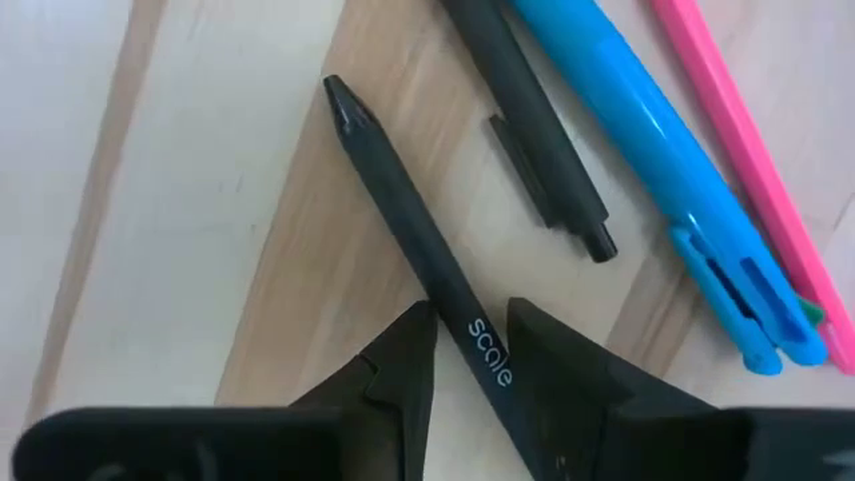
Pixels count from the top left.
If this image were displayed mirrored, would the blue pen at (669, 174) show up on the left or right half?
Left.
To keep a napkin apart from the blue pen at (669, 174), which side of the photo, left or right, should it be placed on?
Left.
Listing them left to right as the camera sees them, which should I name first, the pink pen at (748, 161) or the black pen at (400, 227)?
The black pen.
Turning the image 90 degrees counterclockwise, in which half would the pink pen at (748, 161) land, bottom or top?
Top.
